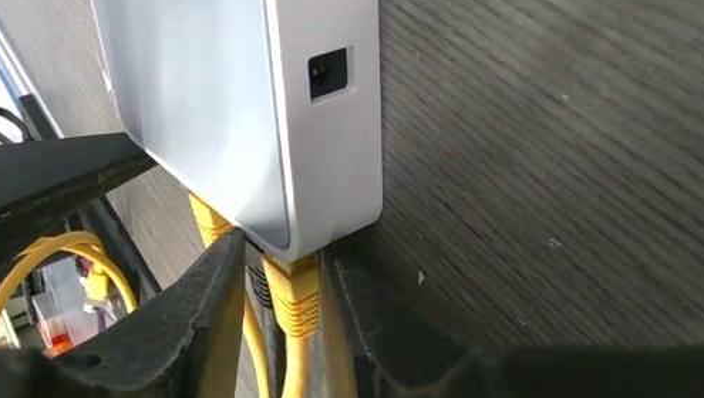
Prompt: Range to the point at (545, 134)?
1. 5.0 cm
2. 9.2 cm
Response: 2. 9.2 cm

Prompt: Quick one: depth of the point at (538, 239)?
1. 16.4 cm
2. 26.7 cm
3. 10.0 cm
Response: 3. 10.0 cm

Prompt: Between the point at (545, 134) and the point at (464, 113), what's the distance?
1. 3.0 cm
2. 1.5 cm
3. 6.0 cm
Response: 2. 1.5 cm

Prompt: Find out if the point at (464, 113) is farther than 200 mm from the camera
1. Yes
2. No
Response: 2. No

